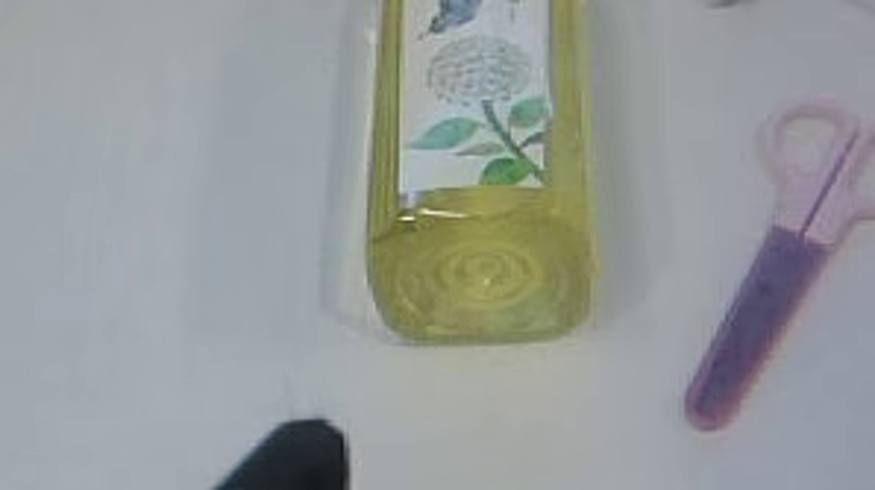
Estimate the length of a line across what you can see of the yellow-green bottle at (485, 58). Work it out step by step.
Actual size ~ 5.9 cm
Edges: (380, 58), (585, 58)
Size in the image = 585 - 380 = 205 px
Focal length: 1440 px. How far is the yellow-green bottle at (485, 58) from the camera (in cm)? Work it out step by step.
Distance = focal length * actual size / size in the image = 1440 * 5.9 / 205 = 41.4 cm
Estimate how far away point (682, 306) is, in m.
0.419
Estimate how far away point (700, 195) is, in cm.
44.5
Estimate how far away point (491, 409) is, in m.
0.397
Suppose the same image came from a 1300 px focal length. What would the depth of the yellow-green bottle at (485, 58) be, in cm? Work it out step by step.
Distance = focal length * actual size / size in the image = 1300 * 5.9 / 205 = 37.4 cm
